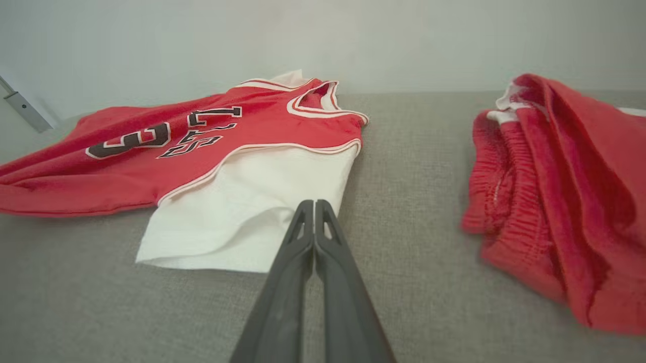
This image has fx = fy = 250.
Question: depth of the spot at pixel (537, 237)
Answer in centimeters.
Answer: About 11.3 cm

Question: What's the depth of the spot at pixel (371, 242) in this frame? Answer in centimeters.
Answer: About 15.0 cm

Question: Work out whether the spot at pixel (542, 321) or the spot at pixel (193, 270) is the more distant one.
Answer: The spot at pixel (193, 270)

